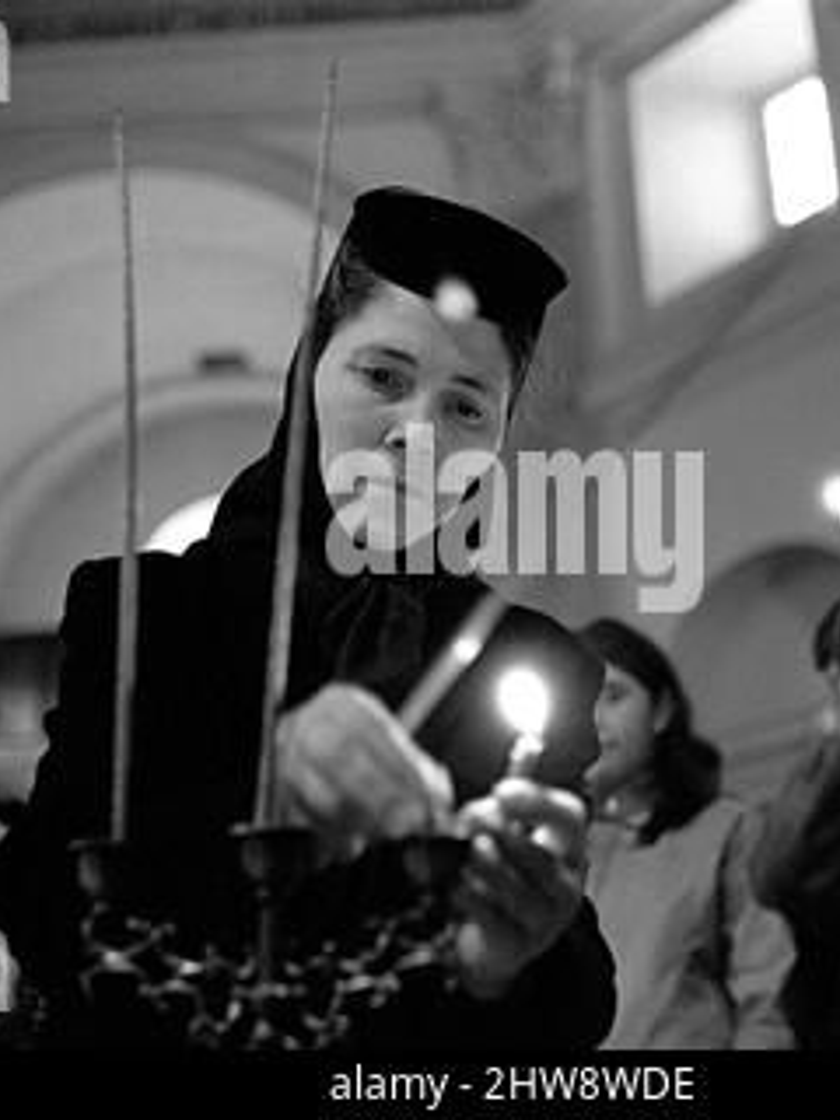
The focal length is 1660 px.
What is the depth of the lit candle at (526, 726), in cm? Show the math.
Edge pixels: (523, 665), (523, 777)
True span ≈ 7.6 cm
Span in pixels = 777 - 665 = 112 px
Depth = focal length × true span / span in pixels = 1660 × 7.6 / 112 = 112.6 cm
